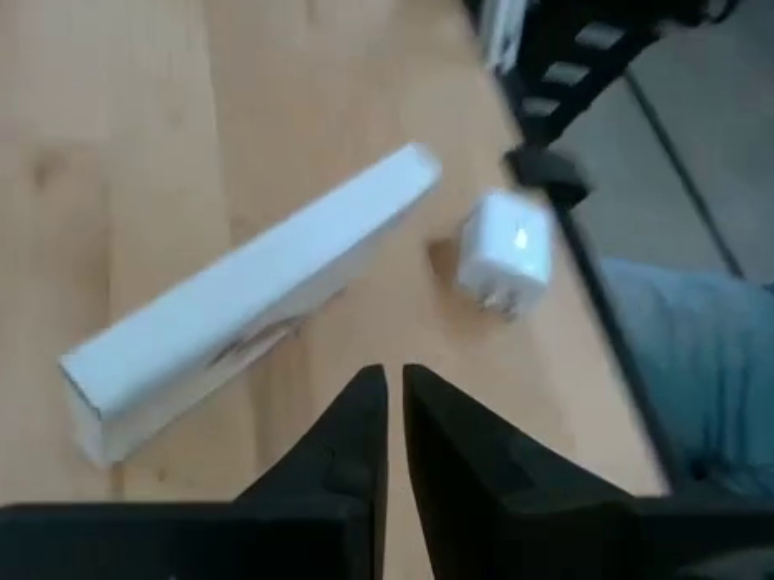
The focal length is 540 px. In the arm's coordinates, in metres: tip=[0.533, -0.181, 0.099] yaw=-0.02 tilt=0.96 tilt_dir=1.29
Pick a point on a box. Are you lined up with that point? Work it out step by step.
Box: pixel (251, 279)
Going straight down, the gripper lands at: (270, 483)
Gap right in the image ~ -0.028 m
Gap up in the image ~ 0.029 m
Image right, in the arm's axes = (cos(yaw), sin(yaw)) = (cos(-0.02), sin(-0.02)) = (1.000, -0.020)
Image up, in the arm's axes = (-sin(yaw), cos(yaw)) = (0.020, 1.000)
Move = gap right * image right + gap up * image up = -0.028 * (1.000, -0.020) + 0.029 * (0.020, 1.000) = (-0.027, 0.030) m
Goal = tip + move = (0.533, -0.181) + (-0.027, 0.030) = (0.506, -0.151) m
Distance to move = sqrt((-0.027)**2 + 0.030**2) = 0.040 m
Lined up (within 0.02 m)? 0.040 >= 0.02, so no
